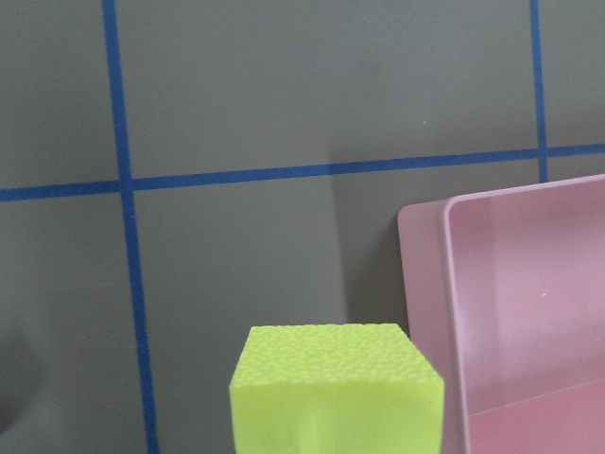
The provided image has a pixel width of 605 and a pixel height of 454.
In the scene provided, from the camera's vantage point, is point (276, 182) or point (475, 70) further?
point (475, 70)

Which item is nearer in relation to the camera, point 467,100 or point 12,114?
point 12,114

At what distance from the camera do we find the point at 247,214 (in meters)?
0.386

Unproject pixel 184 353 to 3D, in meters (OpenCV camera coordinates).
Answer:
(-0.103, 0.108, 0.383)

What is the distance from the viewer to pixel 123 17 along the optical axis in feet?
1.166

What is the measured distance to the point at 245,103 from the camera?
0.380m

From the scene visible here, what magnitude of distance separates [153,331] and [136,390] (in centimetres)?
5.3

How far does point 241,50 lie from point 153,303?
229 mm

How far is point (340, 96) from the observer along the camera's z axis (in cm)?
39.8

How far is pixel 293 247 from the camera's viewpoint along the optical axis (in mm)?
397

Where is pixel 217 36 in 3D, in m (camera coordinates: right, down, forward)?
(-0.072, -0.163, 0.372)

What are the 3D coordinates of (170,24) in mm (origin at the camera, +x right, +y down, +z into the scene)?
(-109, -170, 363)

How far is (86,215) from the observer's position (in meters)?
0.359

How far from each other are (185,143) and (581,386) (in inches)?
18.74

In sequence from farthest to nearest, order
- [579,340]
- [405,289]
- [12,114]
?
[579,340] > [405,289] > [12,114]

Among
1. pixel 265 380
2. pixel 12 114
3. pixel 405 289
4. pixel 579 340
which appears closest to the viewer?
pixel 265 380

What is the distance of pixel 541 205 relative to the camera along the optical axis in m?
0.446

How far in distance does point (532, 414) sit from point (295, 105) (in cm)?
38.3

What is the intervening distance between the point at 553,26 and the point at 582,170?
0.149 m

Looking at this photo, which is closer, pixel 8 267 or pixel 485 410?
pixel 8 267

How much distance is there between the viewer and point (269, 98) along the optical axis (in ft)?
1.260

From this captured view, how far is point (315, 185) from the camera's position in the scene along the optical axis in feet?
1.305

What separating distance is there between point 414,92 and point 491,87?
8.2cm
